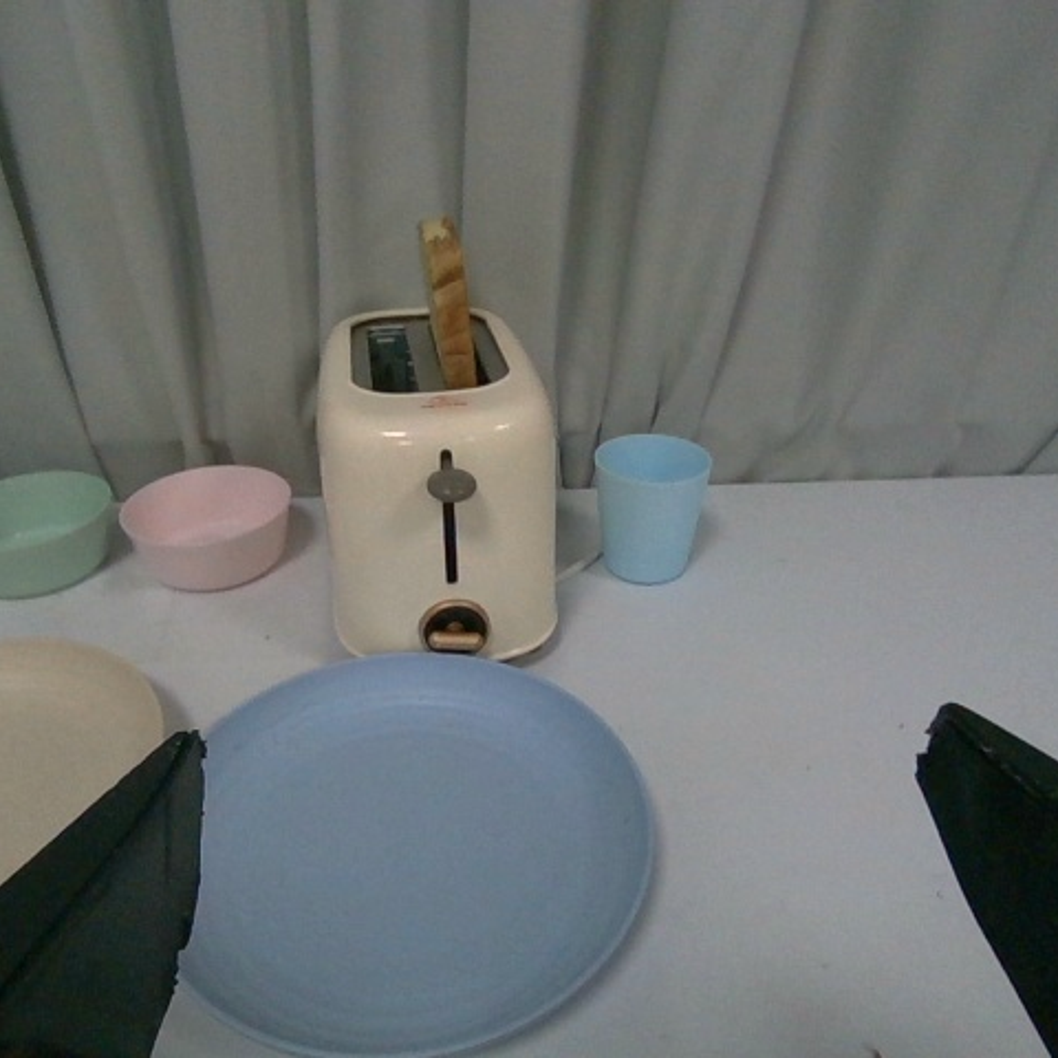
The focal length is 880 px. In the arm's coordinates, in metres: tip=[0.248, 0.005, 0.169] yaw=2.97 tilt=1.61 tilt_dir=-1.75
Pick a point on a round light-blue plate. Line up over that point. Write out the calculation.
Round light-blue plate: pixel (411, 849)
Where the gripper would land: below the picture
Offset right in the picture ≈ -0.036 m
Offset up in the picture ≈ 0.215 m
Picture right, in the arm's axes = (cos(yaw), sin(yaw)) = (cos(2.97), sin(2.97)) = (-0.985, 0.171)
Picture up, in the arm's axes = (-sin(yaw), cos(yaw)) = (-0.171, -0.985)
Move = offset right × picture right + offset up × picture up = -0.036 × (-0.985, 0.171) + 0.215 × (-0.171, -0.985) = (-0.001, -0.218) m
Target = tip + move = (0.248, 0.005) + (-0.001, -0.218) = (0.247, -0.213) m
Length of the move = √((-0.001)² + (-0.218)²) = 0.218 m
Lined up before moving (within 0.02 m)? 0.218 ≥ 0.02, so no
